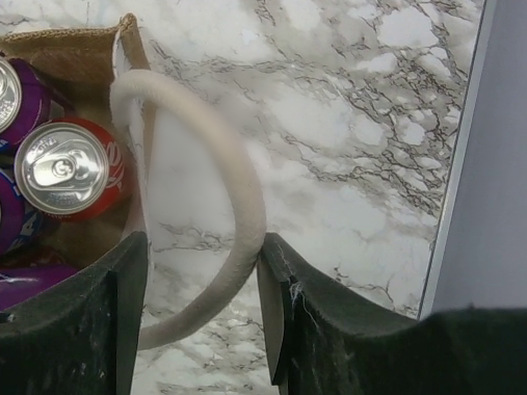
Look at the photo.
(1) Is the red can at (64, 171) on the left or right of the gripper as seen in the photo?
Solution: Left, judging by the image.
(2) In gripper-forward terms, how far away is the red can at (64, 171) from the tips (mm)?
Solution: Still 80mm.
